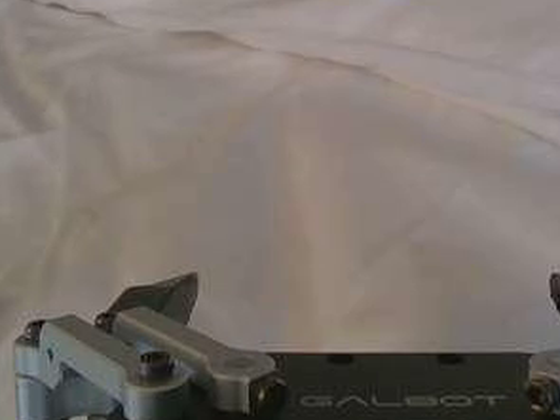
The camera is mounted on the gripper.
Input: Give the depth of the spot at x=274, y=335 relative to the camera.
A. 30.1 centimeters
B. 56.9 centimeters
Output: A
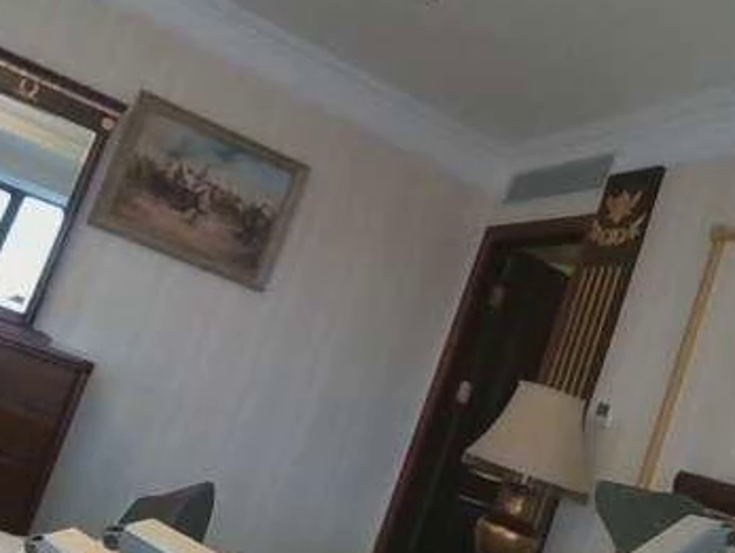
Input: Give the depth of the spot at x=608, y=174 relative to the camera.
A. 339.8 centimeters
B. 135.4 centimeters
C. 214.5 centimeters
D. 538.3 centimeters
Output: A
